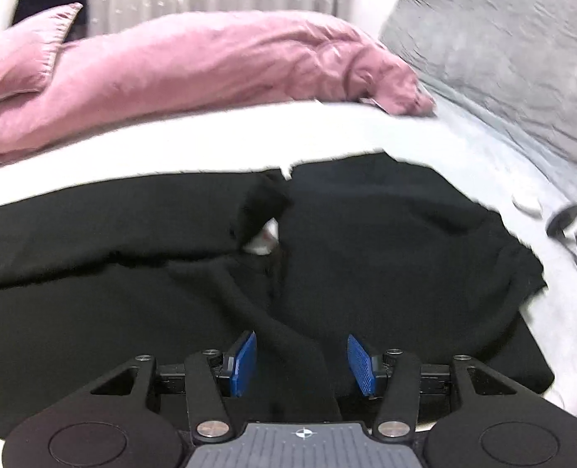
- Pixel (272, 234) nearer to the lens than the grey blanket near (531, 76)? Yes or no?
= Yes
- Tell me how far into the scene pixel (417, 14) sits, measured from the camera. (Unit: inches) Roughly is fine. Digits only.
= 45
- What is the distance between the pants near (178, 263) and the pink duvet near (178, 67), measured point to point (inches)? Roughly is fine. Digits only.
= 22
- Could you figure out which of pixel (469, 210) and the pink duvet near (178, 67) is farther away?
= pink duvet near (178, 67)
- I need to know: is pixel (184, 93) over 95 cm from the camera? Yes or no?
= No
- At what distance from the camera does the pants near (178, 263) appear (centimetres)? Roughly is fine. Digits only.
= 28
